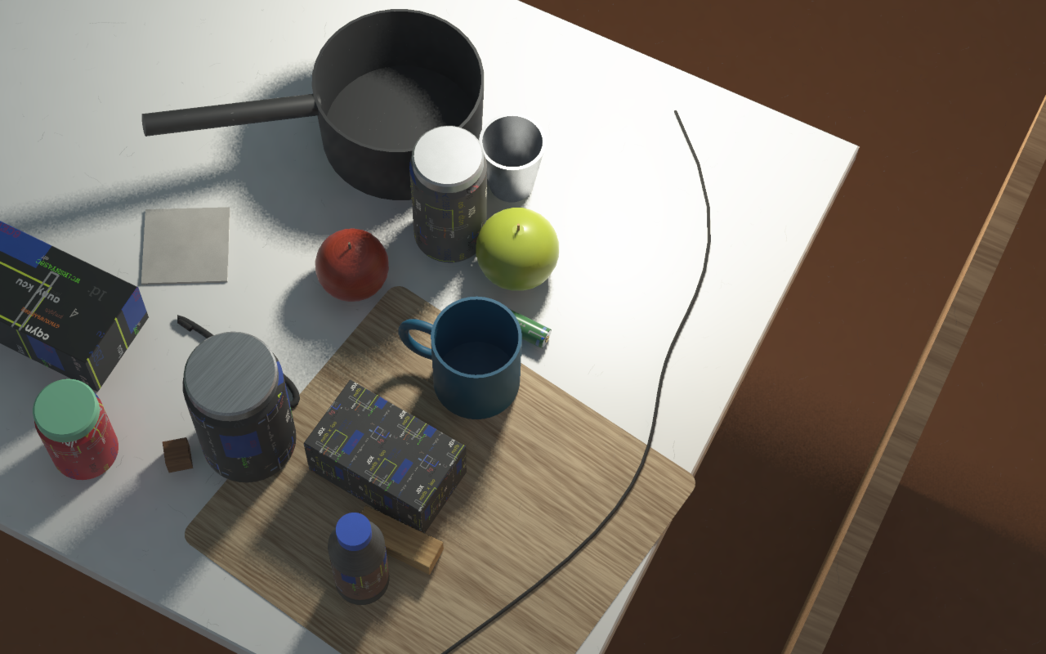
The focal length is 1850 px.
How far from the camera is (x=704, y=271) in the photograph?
1.836m

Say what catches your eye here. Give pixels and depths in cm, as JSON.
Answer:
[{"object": "pot", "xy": [369, 97], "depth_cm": 192.1}, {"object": "mug", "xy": [474, 351], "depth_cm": 179.0}]

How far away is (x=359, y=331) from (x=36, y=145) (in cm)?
39.8

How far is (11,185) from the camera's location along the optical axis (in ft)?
6.135

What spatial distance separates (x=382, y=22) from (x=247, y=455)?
0.483 metres

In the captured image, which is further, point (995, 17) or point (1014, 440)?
point (995, 17)

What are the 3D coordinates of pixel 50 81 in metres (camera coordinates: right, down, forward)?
(-0.492, -0.256, 1.928)

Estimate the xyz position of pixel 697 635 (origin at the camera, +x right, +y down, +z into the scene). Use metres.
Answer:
(0.228, 0.403, 2.419)

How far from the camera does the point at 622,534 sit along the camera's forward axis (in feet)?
5.616

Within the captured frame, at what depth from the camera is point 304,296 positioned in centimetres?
181.9

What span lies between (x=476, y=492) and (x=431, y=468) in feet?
0.244

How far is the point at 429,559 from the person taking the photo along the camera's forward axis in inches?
66.01

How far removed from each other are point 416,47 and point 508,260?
283 millimetres

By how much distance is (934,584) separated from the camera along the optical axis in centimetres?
245.7

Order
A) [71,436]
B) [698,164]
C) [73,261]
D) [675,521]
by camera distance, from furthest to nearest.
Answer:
[675,521], [698,164], [73,261], [71,436]

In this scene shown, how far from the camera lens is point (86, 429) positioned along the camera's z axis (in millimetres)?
1644

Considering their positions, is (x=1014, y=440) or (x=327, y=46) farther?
(x=1014, y=440)

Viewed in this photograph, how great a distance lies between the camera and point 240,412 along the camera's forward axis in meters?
1.596
